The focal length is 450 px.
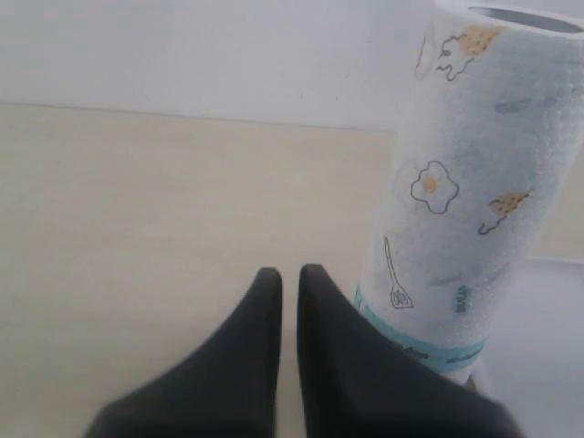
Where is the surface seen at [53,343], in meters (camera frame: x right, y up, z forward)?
(-0.162, -0.099, 0.310)

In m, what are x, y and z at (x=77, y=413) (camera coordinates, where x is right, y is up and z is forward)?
(-0.127, -0.128, 0.271)

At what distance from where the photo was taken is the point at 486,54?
176 mm

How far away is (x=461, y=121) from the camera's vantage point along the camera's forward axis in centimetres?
19.1

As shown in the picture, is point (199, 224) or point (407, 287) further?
point (199, 224)

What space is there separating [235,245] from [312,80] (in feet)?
1.039

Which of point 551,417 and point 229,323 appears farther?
point 551,417

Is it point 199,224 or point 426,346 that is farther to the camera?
point 199,224

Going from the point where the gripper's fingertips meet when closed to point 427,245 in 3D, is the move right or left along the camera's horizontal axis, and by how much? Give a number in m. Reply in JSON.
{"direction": "right", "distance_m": 0.065}

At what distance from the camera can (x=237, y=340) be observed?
3.08 inches

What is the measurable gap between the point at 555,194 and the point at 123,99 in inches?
22.92

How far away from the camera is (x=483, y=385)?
31.5 cm

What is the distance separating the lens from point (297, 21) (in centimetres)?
59.4

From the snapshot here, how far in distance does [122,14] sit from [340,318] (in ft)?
1.974

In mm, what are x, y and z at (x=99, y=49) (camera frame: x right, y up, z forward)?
(-254, 199, 605)

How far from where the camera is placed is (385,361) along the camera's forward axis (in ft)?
0.233

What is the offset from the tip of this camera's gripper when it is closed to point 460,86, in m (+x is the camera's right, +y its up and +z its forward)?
(0.068, 0.078, 0.067)

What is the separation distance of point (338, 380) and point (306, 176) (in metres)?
0.481

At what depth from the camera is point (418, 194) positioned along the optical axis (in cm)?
21.4

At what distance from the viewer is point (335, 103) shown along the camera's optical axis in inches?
25.94

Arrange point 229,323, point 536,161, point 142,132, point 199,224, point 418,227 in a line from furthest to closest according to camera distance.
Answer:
point 142,132
point 199,224
point 418,227
point 536,161
point 229,323

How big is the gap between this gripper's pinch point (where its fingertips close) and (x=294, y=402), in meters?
0.201

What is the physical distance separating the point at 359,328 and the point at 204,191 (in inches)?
16.68

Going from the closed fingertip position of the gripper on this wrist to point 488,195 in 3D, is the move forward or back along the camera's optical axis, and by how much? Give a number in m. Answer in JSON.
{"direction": "forward", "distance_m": 0.078}

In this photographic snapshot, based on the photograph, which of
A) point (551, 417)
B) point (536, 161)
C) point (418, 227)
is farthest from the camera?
point (551, 417)

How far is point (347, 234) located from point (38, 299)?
272 millimetres

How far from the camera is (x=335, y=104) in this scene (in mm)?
660
